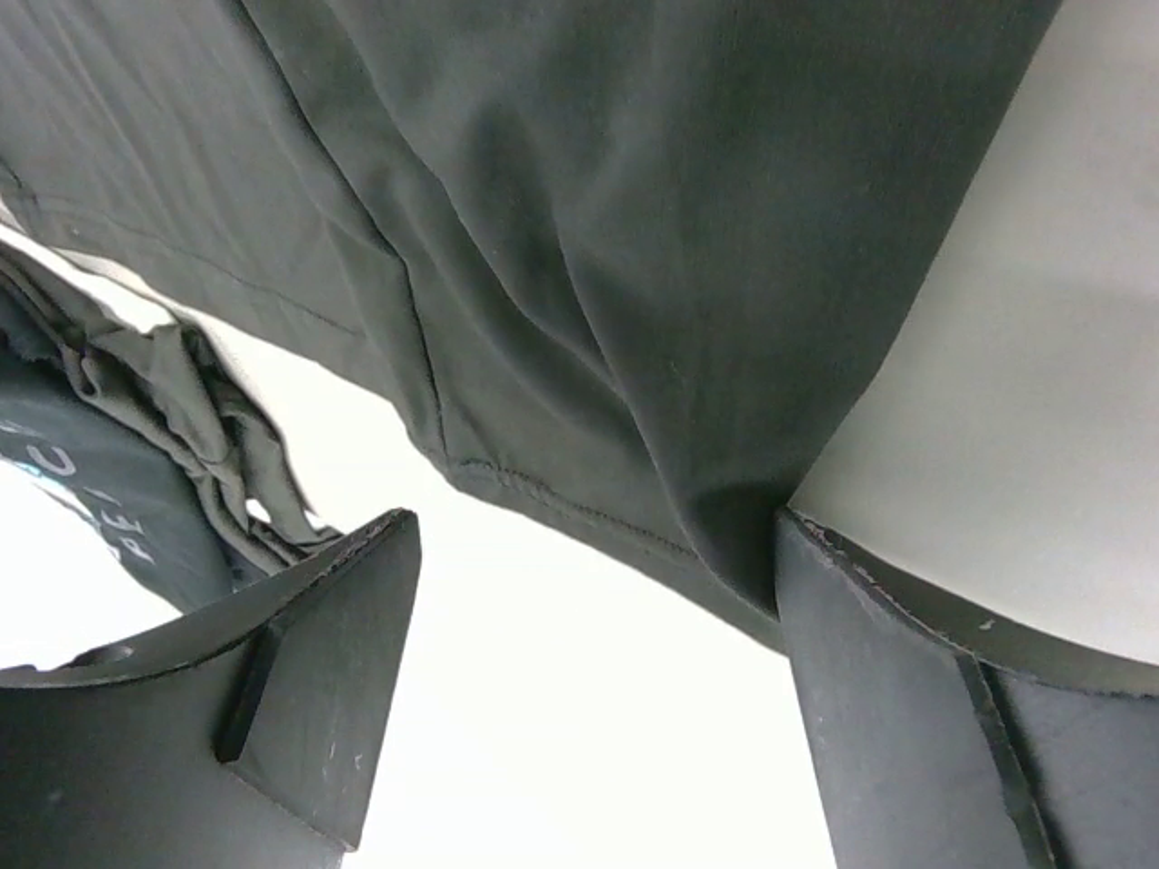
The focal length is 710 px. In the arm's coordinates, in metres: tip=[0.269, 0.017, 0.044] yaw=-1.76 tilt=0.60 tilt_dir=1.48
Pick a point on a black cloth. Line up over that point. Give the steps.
Black cloth: pixel (622, 243)
Spot straight below the gripper: (641, 465)
Error right in the picture ≈ -0.006 m
Error up in the picture ≈ 0.059 m
Picture right, in the arm's axes = (cos(yaw), sin(yaw)) = (cos(-1.76), sin(-1.76)) = (-0.188, -0.982)
Picture up, in the arm's axes = (-sin(yaw), cos(yaw)) = (0.982, -0.188)
Move = error right × picture right + error up × picture up = -0.006 × (-0.188, -0.982) + 0.059 × (0.982, -0.188) = (0.059, -0.005) m
Target = tip + move = (0.269, 0.017) + (0.059, -0.005) = (0.328, 0.012) m
Distance to move = √(0.059² + (-0.005)²) = 0.059 m
Lined up to begin with (within 0.02 m)? 0.059 ≥ 0.02, so no
